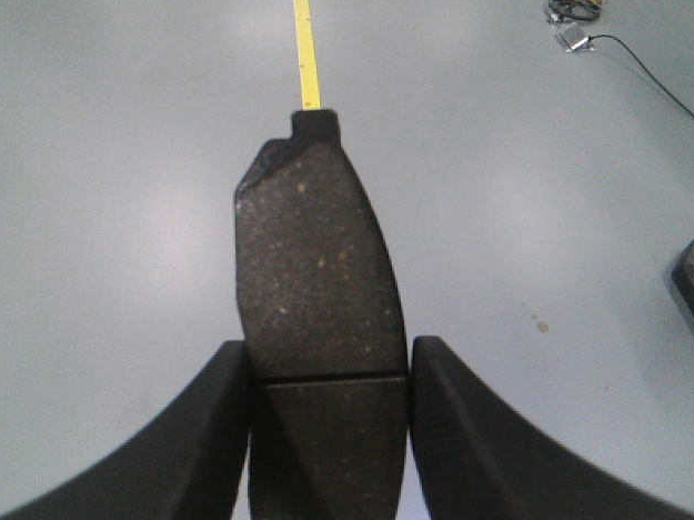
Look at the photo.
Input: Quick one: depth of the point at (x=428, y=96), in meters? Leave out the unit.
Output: 1.603
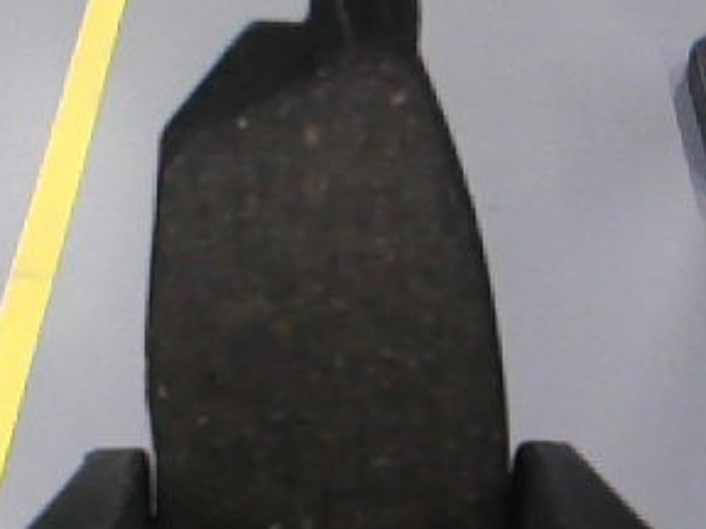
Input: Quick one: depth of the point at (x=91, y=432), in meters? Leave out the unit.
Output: 1.465
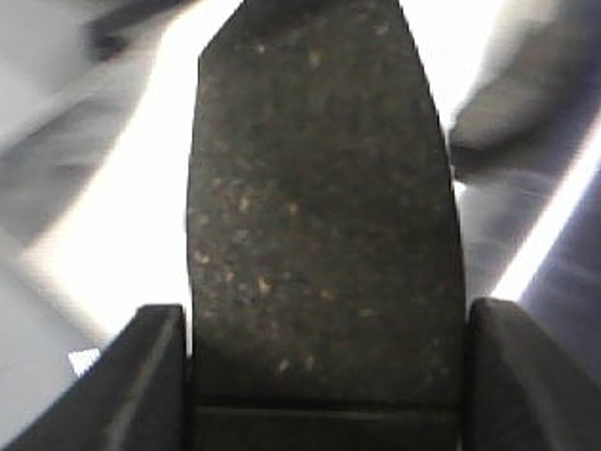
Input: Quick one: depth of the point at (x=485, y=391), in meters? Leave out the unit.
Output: 0.106
